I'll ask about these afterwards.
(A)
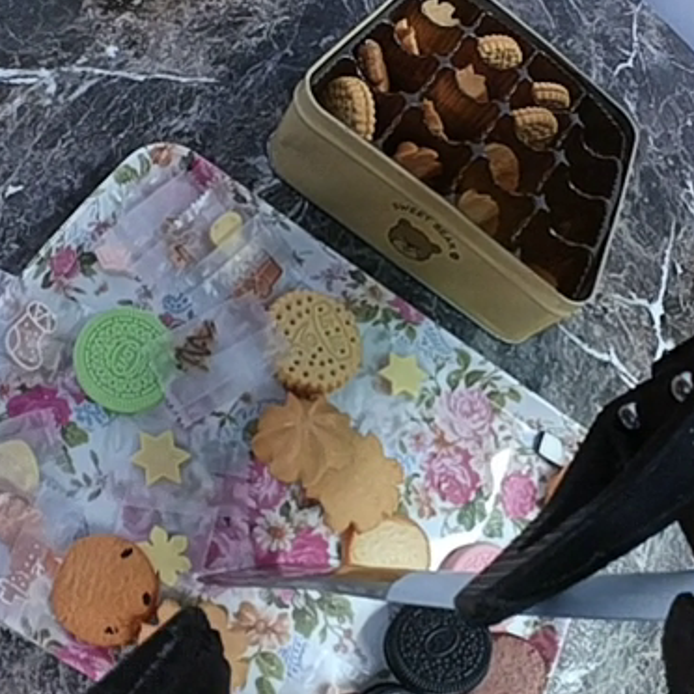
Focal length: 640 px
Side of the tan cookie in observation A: left.
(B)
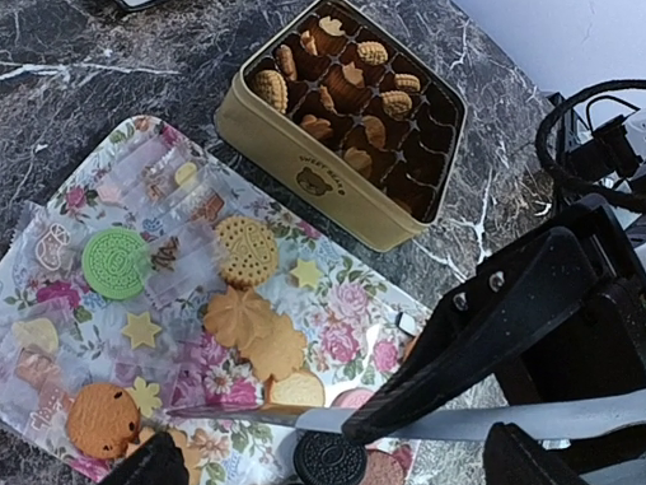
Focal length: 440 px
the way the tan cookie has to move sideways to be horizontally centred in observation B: right.
